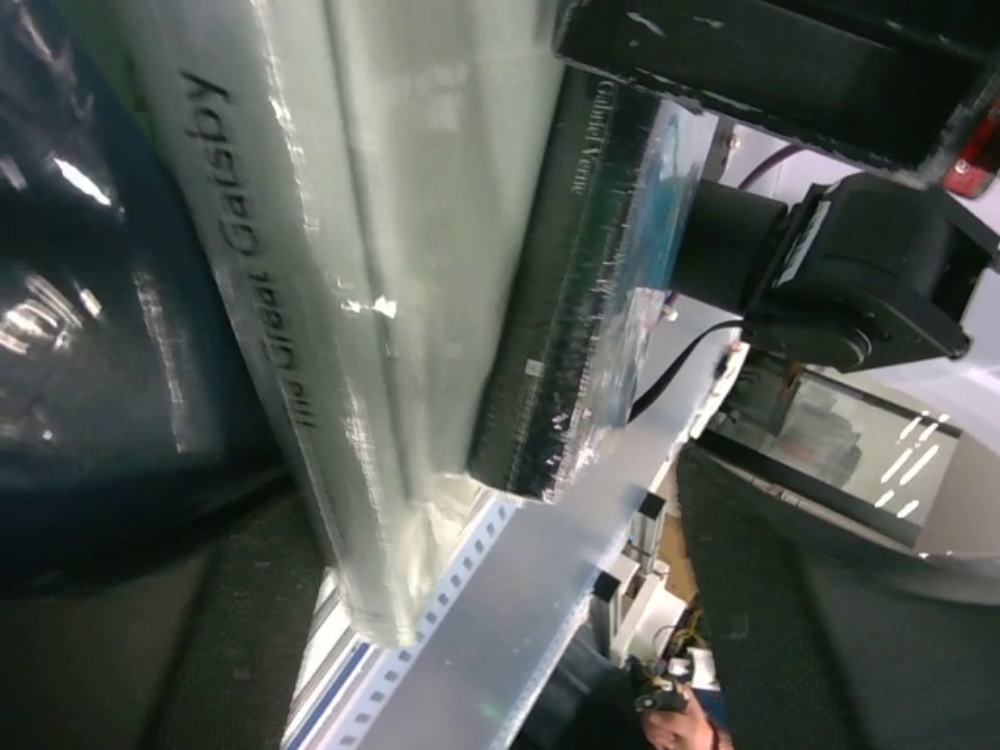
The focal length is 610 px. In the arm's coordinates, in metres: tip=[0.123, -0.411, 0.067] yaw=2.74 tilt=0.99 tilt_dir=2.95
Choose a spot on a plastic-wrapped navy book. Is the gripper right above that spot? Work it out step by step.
Plastic-wrapped navy book: at (622, 157)
Where the gripper would land: (463, 435)
Offset right in the picture ≈ 0.063 m
Offset up in the picture ≈ 0.052 m
Picture right, in the arm's axes = (cos(yaw), sin(yaw)) = (cos(2.74), sin(2.74)) = (-0.920, 0.391)
Picture up, in the arm's axes = (-sin(yaw), cos(yaw)) = (-0.391, -0.920)
Move = offset right × picture right + offset up × picture up = 0.063 × (-0.920, 0.391) + 0.052 × (-0.391, -0.920) = (-0.078, -0.023) m
New position = tip + move = (0.123, -0.411) + (-0.078, -0.023) = (0.045, -0.434) m
Distance to move = √((-0.078)² + (-0.023)²) = 0.081 m
Lined up (within 0.02 m)? 0.081 ≥ 0.02, so no
